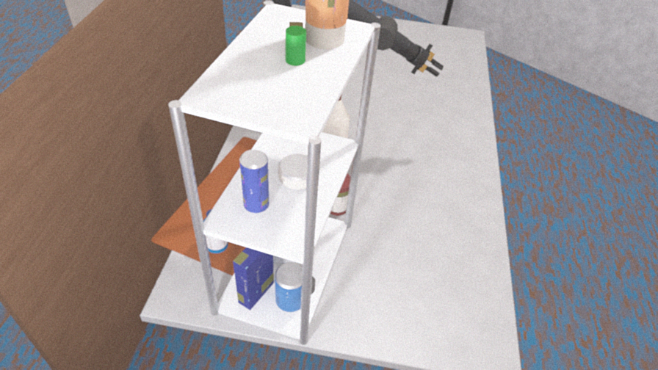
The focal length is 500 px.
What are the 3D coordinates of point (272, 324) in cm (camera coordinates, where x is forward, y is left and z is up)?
(117.7, 13.4, -33.0)

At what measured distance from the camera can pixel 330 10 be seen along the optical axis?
856 mm

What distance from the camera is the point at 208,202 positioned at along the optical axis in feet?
4.758

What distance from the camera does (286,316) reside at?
3.923 ft

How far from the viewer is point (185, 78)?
2119mm

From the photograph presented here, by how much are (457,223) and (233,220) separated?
2.380 ft

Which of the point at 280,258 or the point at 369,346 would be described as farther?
the point at 280,258

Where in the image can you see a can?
[288, 286]

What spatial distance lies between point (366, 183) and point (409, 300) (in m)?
0.423

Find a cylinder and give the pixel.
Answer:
[295,45]

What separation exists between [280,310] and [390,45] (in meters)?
0.705

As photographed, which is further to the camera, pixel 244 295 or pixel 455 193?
pixel 455 193

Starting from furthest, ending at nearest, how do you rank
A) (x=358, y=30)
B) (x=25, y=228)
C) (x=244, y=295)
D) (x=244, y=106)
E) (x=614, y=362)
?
(x=614, y=362) → (x=25, y=228) → (x=244, y=295) → (x=358, y=30) → (x=244, y=106)

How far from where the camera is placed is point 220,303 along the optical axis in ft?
3.963

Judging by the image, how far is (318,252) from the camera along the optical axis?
1.333 metres

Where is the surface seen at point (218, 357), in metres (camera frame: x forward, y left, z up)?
(2.064, 0.458, -0.713)

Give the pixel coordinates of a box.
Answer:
(252,276)

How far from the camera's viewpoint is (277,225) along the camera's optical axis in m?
1.002

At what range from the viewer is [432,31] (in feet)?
7.402

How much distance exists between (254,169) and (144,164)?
3.570 ft
